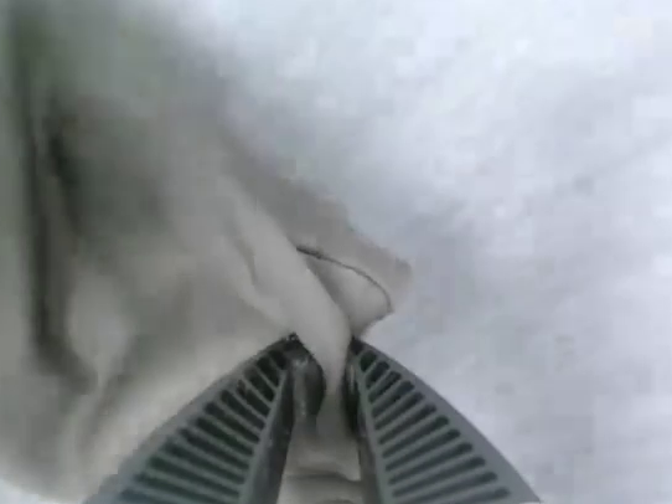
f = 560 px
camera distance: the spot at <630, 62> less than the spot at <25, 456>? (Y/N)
N
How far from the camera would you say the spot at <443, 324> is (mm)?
about 225 mm
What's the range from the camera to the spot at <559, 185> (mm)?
about 232 mm
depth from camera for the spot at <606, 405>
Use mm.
about 238 mm
